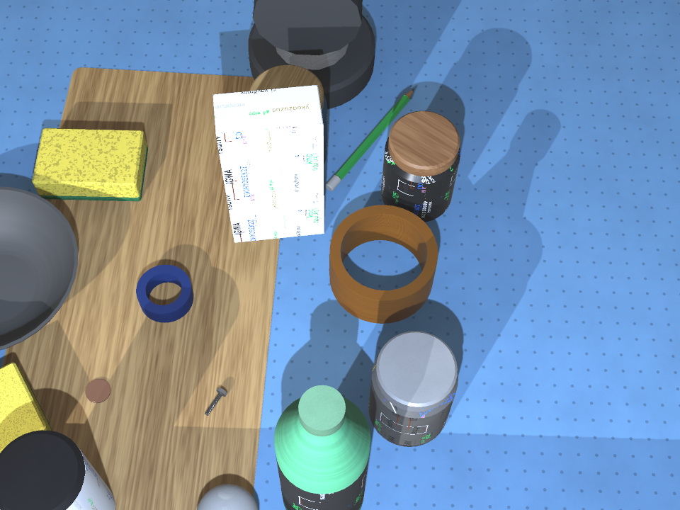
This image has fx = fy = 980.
How broad is the sponge at [91, 164] (mm)? 68 mm
Please work out how wide the jar at [421, 164] is. (Unit: mm) 65 mm
how long is the jar at [421, 164] actually, not in the image
(Unit: mm) 93 mm
I want to know how far the jar at [421, 164] is from the bottle at [322, 452]. (Unit: mm) 301 mm
